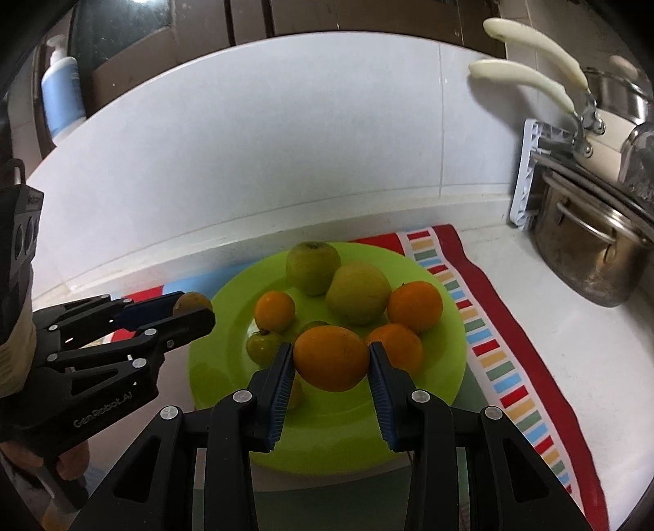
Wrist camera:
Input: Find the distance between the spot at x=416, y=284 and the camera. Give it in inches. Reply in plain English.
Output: The picture puts the spot at x=416, y=284 at a depth of 6.7in.
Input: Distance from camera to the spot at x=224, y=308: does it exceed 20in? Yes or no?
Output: No
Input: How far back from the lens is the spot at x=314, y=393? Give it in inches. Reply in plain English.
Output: The estimated depth of the spot at x=314, y=393 from the camera is 6.4in.
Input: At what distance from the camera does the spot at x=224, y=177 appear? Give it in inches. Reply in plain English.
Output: The camera is separated from the spot at x=224, y=177 by 8.9in.
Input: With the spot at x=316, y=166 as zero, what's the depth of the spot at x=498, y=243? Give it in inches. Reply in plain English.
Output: The camera's distance to the spot at x=498, y=243 is greater than its distance to the spot at x=316, y=166 by 1.5in.
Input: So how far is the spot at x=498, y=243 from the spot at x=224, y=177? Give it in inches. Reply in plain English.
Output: Measured point to point, the spot at x=498, y=243 and the spot at x=224, y=177 are 13.3in apart.
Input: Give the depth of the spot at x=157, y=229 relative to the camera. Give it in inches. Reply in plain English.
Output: The spot at x=157, y=229 sits 9.5in from the camera.
